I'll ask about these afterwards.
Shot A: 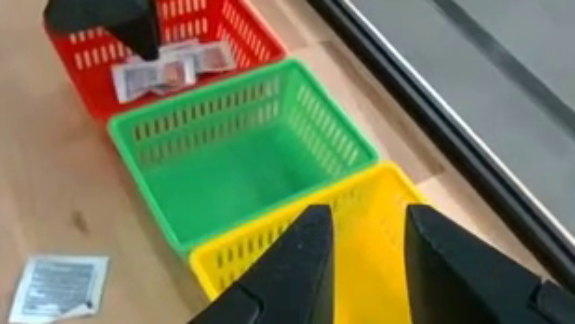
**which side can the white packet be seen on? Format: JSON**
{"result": "left"}

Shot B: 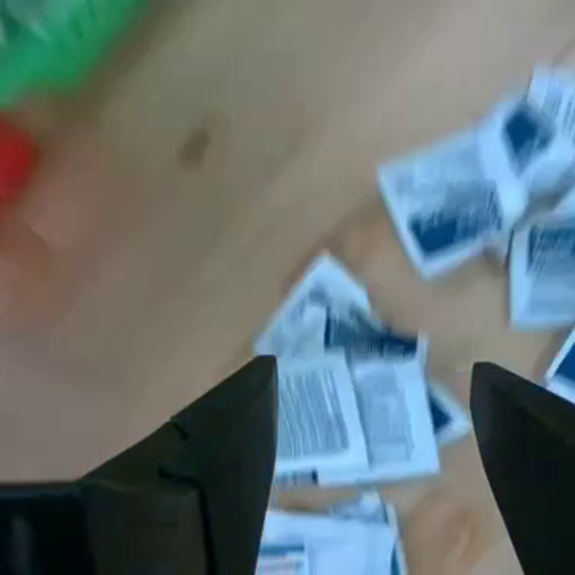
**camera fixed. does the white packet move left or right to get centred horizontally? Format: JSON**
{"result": "left"}

